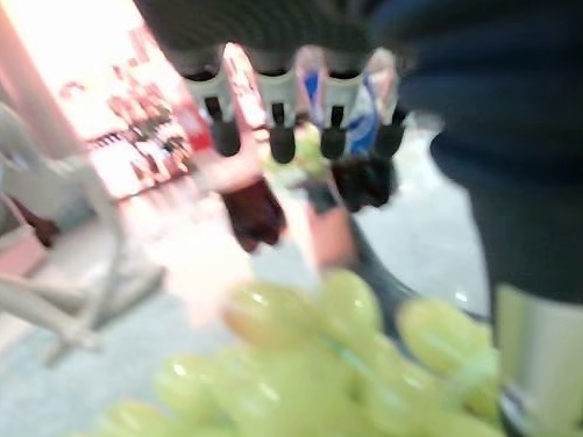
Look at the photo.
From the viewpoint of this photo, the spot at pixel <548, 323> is 5.8 cm away.
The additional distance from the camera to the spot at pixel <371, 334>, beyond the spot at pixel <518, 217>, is 8.6 cm.
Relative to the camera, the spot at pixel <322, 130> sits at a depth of 16.1 cm.
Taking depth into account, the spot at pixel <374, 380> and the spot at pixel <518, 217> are 8.8 cm apart.
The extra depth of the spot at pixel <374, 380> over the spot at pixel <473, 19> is 7.4 cm.
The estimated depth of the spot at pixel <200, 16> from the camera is 8.8 cm.
